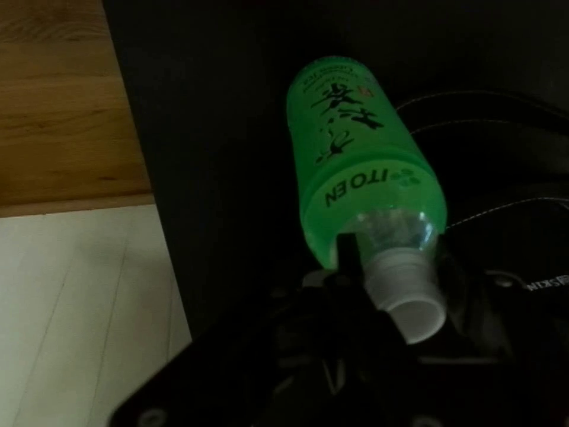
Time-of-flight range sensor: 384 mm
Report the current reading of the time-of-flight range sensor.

384 mm

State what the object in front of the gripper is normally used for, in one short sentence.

It is used to hold a drink.

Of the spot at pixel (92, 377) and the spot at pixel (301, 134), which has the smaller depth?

Closer: the spot at pixel (301, 134)

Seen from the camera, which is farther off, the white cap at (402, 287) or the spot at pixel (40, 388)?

The spot at pixel (40, 388) lies farther out.

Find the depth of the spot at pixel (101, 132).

The depth is 77.7 centimetres.

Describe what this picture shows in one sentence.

A green bottle with a white cap lies on a dark surface near a black gripper, with a pale floor and brown wood visible on the left.

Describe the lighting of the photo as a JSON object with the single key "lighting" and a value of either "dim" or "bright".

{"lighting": "dim"}

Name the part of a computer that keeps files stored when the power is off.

The storage drive, such as an SSD

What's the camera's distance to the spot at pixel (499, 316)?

Around 9.9 centimetres.

